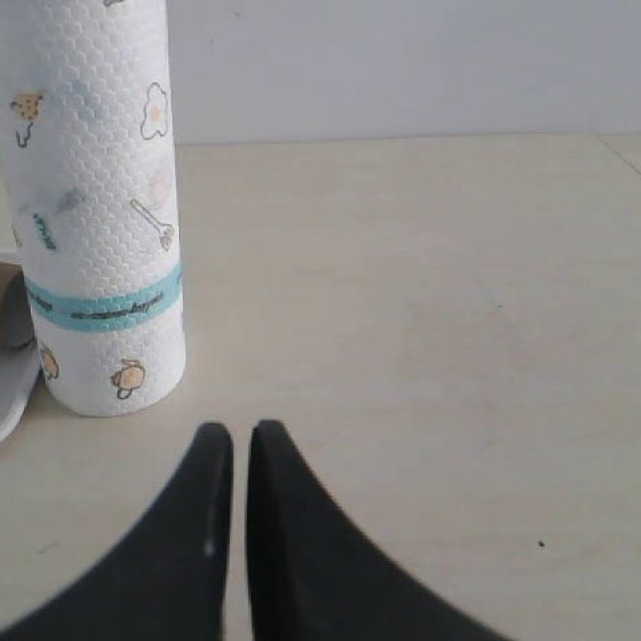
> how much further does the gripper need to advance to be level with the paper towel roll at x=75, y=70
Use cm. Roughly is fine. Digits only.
18
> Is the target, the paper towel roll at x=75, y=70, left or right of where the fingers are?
left
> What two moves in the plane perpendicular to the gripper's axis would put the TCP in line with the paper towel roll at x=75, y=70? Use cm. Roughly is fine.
left by 7 / up by 6
